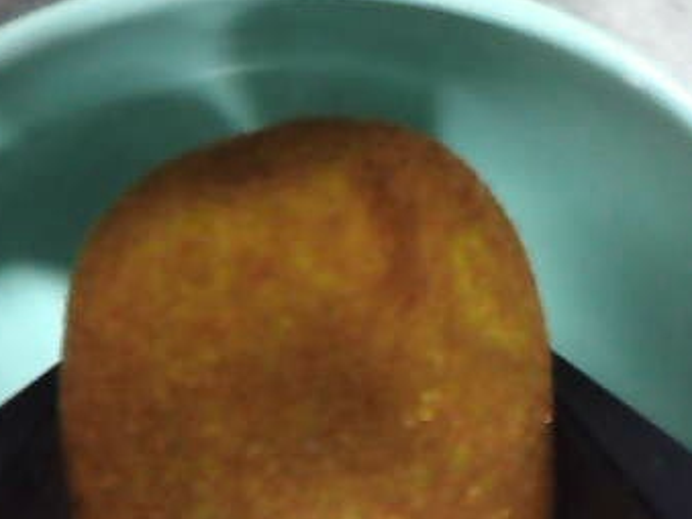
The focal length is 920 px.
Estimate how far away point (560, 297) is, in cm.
14.4
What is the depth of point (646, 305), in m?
0.136
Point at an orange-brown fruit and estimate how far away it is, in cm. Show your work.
Position in the image: (307, 383)
Opposite edges: (64, 376), (550, 376)
Span in pixels = 550 - 64 = 486 px
True span ~ 5.0 cm
Distance = focal length * true span / span in pixels = 920 * 5.0 / 486 = 9.5 cm
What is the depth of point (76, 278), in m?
0.100
